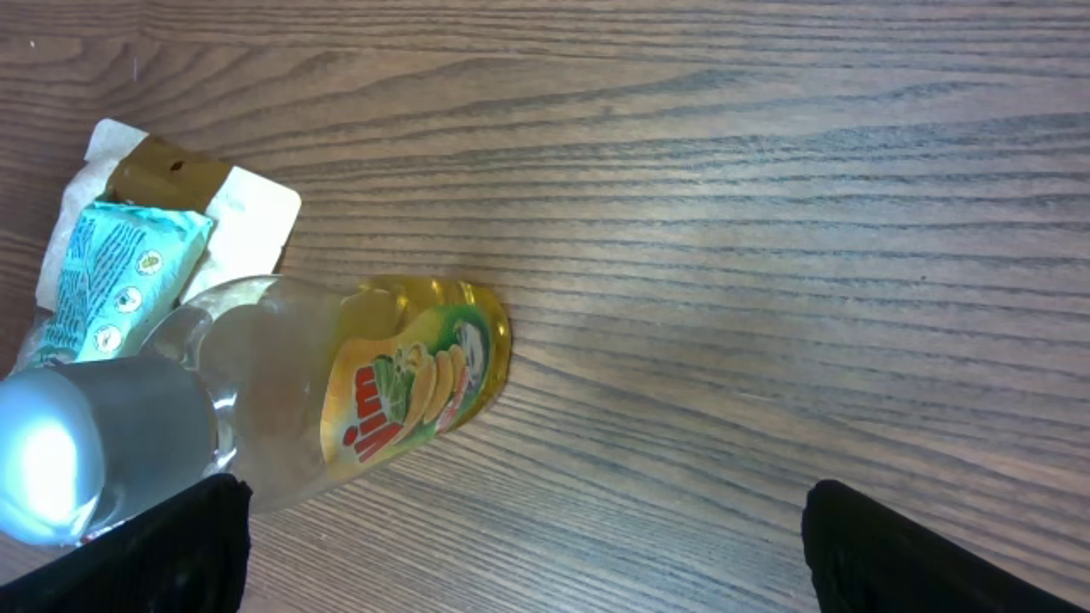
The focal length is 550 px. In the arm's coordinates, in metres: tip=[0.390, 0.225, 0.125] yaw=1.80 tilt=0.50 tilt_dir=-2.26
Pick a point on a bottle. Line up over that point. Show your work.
Bottle: at (293, 380)
Spot straight below the gripper: (645, 379)
Offset right in the image ≈ -0.064 m
Offset up in the image ≈ 0.016 m
Image right, in the arm's axes = (cos(yaw), sin(yaw)) = (cos(1.80), sin(1.80)) = (-0.227, 0.974)
Image up, in the arm's axes = (-sin(yaw), cos(yaw)) = (-0.974, -0.227)
Move = offset right × image right + offset up × image up = -0.064 × (-0.227, 0.974) + 0.016 × (-0.974, -0.227) = (-0.001, -0.066) m
Goal = tip + move = (0.390, 0.225) + (-0.001, -0.066) = (0.389, 0.159) m
Distance to move = √((-0.001)² + (-0.066)²) = 0.066 m
Lined up to begin with (within 0.02 m)? 0.066 ≥ 0.02, so no
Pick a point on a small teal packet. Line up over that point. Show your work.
Small teal packet: at (138, 244)
Spot straight below the gripper: (645, 379)
Offset right in the image ≈ -0.234 m
Offset up in the image ≈ 0.056 m
Image right, in the arm's axes = (cos(yaw), sin(yaw)) = (cos(1.80), sin(1.80)) = (-0.227, 0.974)
Image up, in the arm's axes = (-sin(yaw), cos(yaw)) = (-0.974, -0.227)
Move = offset right × image right + offset up × image up = -0.234 × (-0.227, 0.974) + 0.056 × (-0.974, -0.227) = (-0.001, -0.241) m
Goal = tip + move = (0.390, 0.225) + (-0.001, -0.241) = (0.389, -0.016) m
Distance to move = √((-0.001)² + (-0.241)²) = 0.241 m
Lined up to begin with (within 0.02 m)? 0.241 ≥ 0.02, so no
